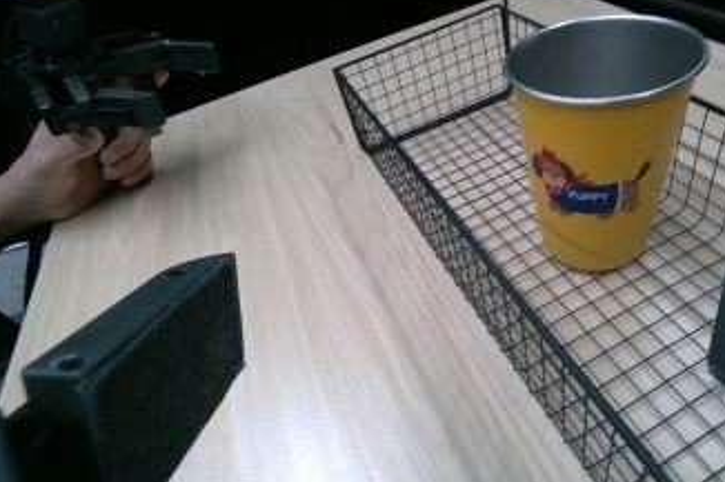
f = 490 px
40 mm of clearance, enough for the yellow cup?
nope
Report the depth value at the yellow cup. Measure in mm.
202 mm
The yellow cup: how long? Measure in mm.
121 mm
